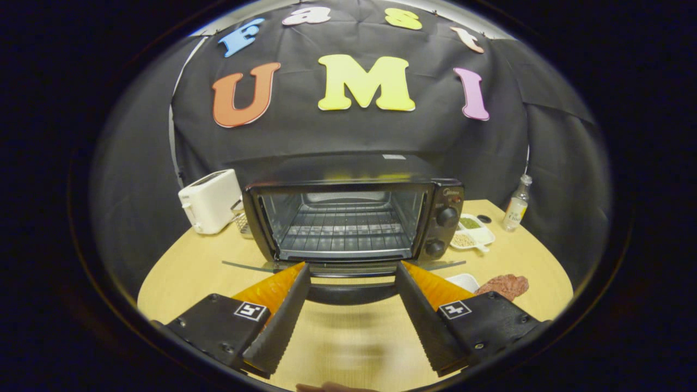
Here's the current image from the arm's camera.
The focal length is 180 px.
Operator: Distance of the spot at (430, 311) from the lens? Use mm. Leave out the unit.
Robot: 69
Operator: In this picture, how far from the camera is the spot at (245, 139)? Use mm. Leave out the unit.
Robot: 529
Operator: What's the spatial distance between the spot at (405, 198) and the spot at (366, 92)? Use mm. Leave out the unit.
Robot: 466
